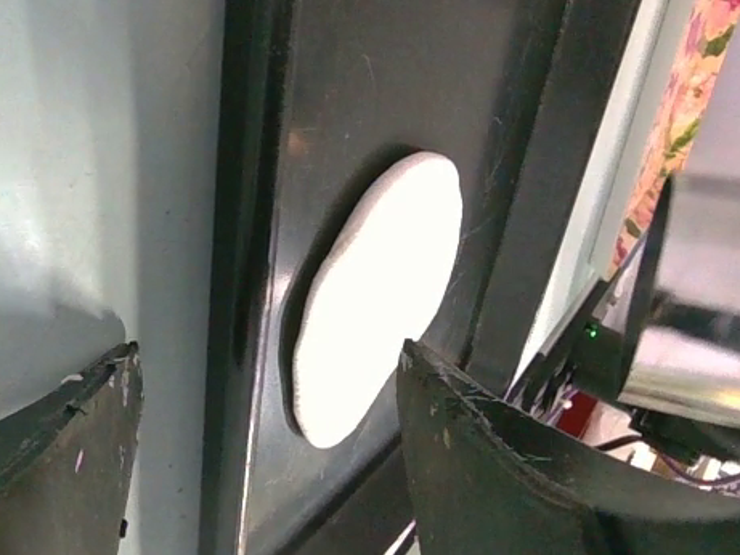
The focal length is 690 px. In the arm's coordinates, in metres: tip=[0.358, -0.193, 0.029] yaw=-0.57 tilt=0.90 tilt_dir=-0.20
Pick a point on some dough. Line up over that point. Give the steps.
Dough: pixel (376, 294)
Where the gripper would land: (246, 346)
Gap right in the picture ≈ 0.080 m
Gap up in the picture ≈ -0.037 m, after correcting for the viewing angle (in raw pixels, the point is above the landing spot)
Picture right, in the arm's axes = (cos(yaw), sin(yaw)) = (cos(-0.57), sin(-0.57)) = (0.842, -0.540)
Picture up, in the arm's axes = (-sin(yaw), cos(yaw)) = (0.540, 0.842)
Move = gap right × picture right + gap up × picture up = 0.080 × (0.842, -0.540) + (-0.037) × (0.540, 0.842) = (0.047, -0.074) m
Target = tip + move = (0.358, -0.193) + (0.047, -0.074) = (0.405, -0.267) m
Distance to move = √(0.047² + (-0.074)²) = 0.088 m
Lined up before the move (within 0.02 m)? 0.088 ≥ 0.02, so no
